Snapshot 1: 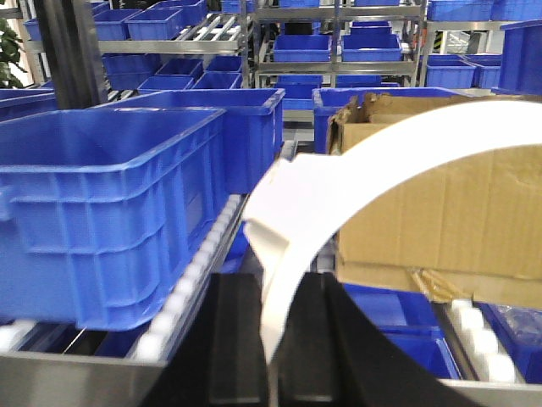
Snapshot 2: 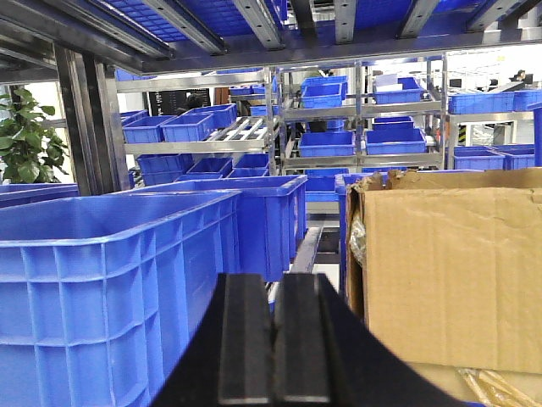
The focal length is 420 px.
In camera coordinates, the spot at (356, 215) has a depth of 384 millimeters.
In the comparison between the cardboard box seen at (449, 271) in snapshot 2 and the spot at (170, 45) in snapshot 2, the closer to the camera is the cardboard box seen at (449, 271) in snapshot 2.
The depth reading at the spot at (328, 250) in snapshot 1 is 592 millimeters.
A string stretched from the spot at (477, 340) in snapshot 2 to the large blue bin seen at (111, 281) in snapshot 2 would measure 296 millimeters.
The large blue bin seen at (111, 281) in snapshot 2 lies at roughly 307 millimeters from the camera.
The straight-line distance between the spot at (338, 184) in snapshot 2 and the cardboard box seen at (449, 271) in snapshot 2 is 338 millimeters.
